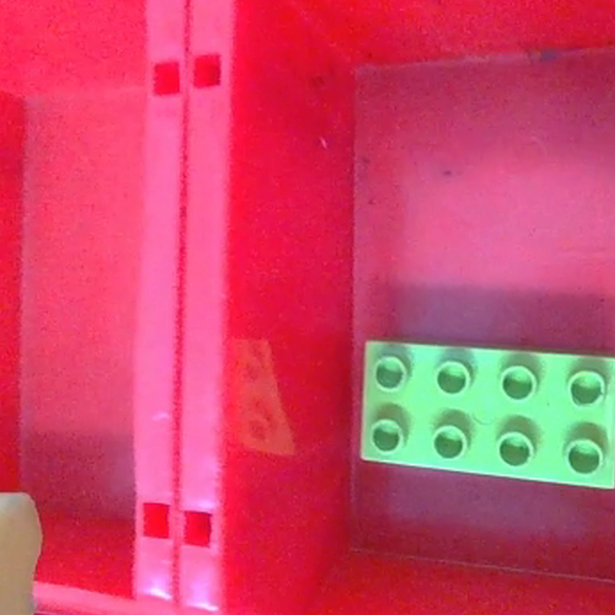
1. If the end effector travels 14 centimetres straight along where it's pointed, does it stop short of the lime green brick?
nope
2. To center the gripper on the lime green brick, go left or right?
right
